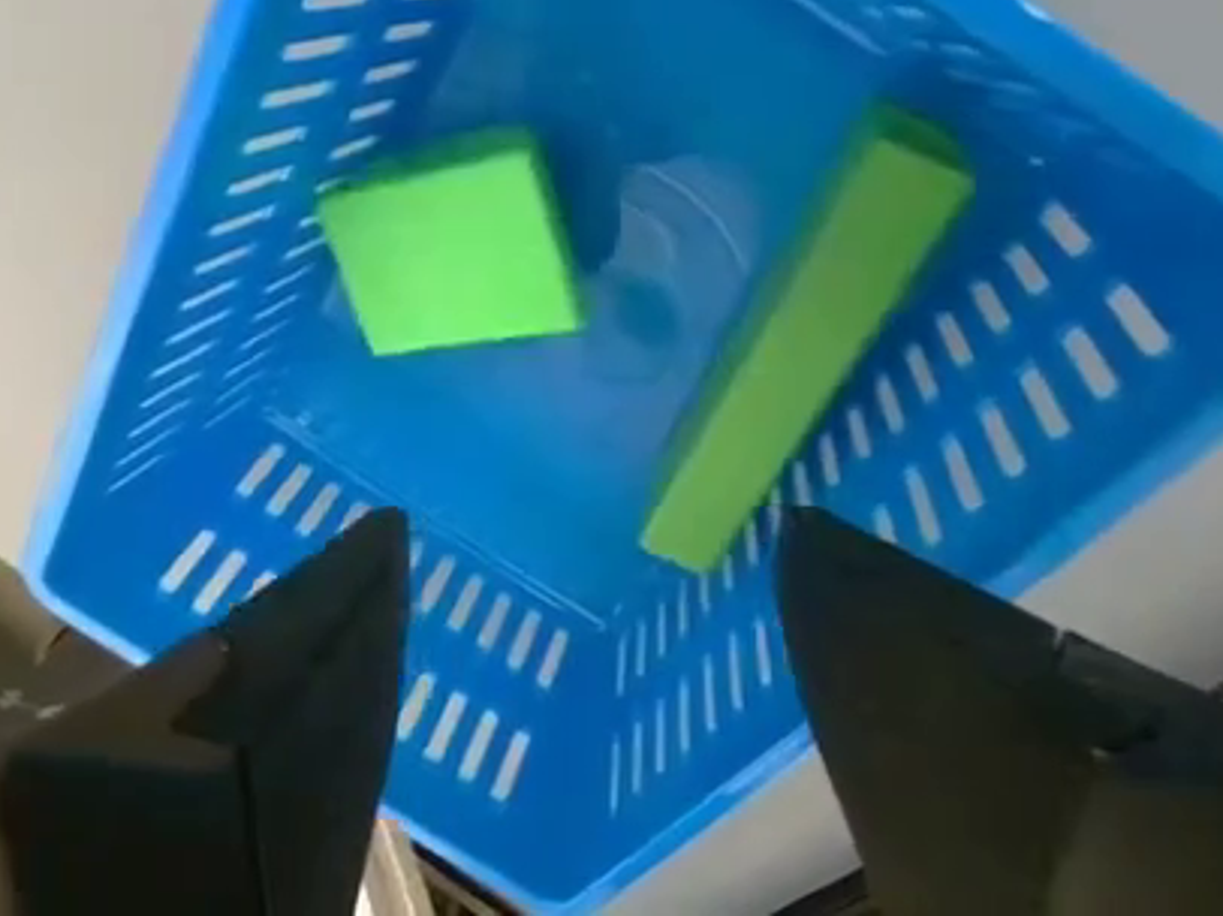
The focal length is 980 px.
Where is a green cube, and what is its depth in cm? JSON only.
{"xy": [450, 245], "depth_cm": 14.5}
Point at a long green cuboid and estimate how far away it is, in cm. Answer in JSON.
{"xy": [799, 345], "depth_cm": 13.6}
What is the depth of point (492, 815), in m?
0.179
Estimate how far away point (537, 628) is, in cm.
20.4
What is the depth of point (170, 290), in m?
0.132
